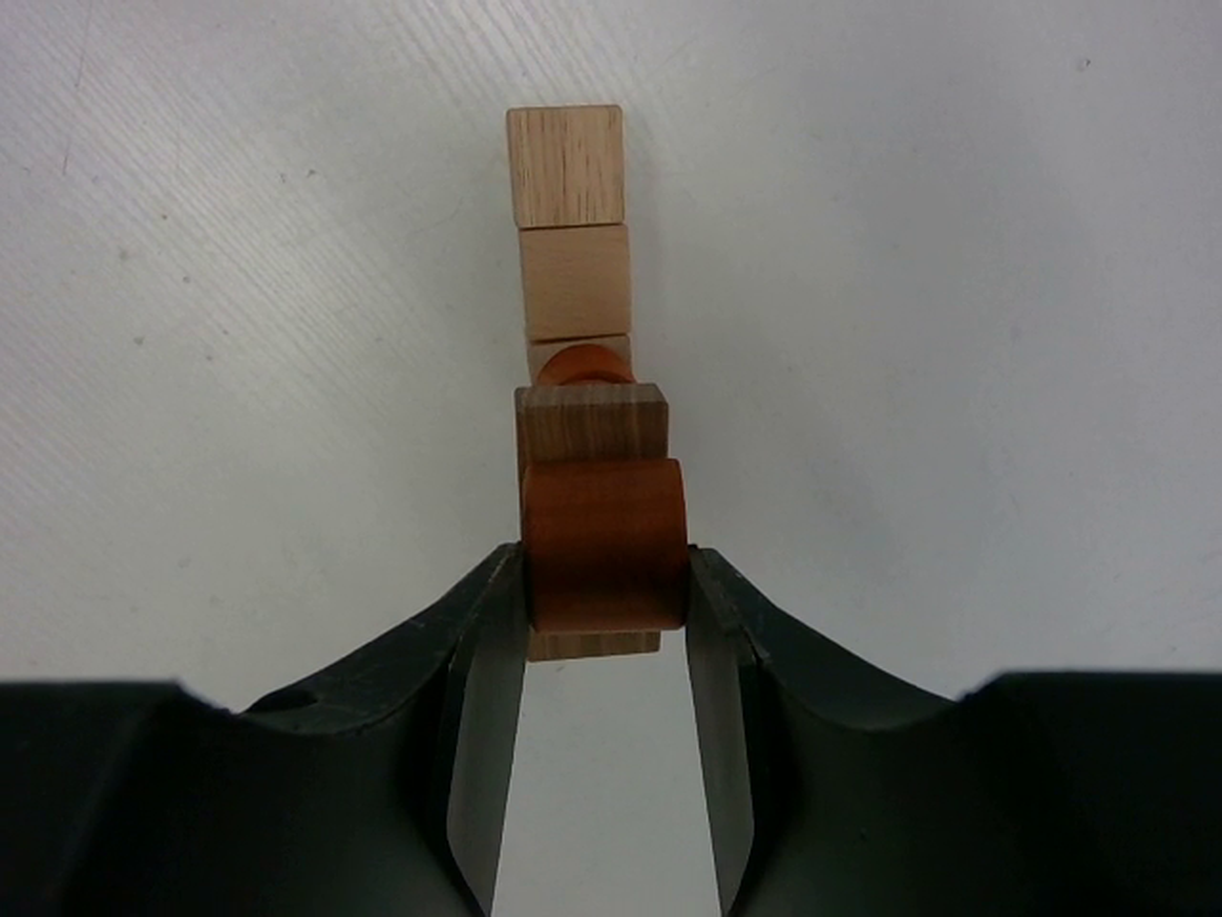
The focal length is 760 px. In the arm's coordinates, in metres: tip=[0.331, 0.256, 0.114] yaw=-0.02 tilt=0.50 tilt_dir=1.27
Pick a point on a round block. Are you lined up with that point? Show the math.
Round block: pixel (606, 543)
Spot straight below the gripper: (604, 560)
Error right in the image ~ 0.000 m
Error up in the image ~ 0.009 m
Image right, in the arm's axes = (cos(yaw), sin(yaw)) = (cos(-0.02), sin(-0.02)) = (1.000, -0.020)
Image up, in the arm's axes = (-sin(yaw), cos(yaw)) = (0.020, 1.000)
Move = error right * image right + error up * image up = 0.000 * (1.000, -0.020) + 0.009 * (0.020, 1.000) = (0.000, 0.009) m
New position = tip + move = (0.331, 0.256) + (0.000, 0.009) = (0.331, 0.265) m
Distance to move = sqrt(0.000**2 + 0.009**2) = 0.009 m
Lined up (within 0.02 m)? 0.009 < 0.02, so yes
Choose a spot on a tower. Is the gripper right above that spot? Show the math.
Tower: pixel (568, 230)
Spot straight below the gripper: (604, 560)
Error right in the image ~ 0.002 m
Error up in the image ~ 0.056 m
Image right, in the arm's axes = (cos(yaw), sin(yaw)) = (cos(-0.02), sin(-0.02)) = (1.000, -0.020)
Image up, in the arm's axes = (-sin(yaw), cos(yaw)) = (0.020, 1.000)
Move = error right * image right + error up * image up = 0.002 * (1.000, -0.020) + 0.056 * (0.020, 1.000) = (0.003, 0.056) m
New position = tip + move = (0.331, 0.256) + (0.003, 0.056) = (0.334, 0.312) m
Distance to move = sqrt(0.003**2 + 0.056**2) = 0.056 m
Lined up (within 0.02 m)? 0.056 >= 0.02, so no
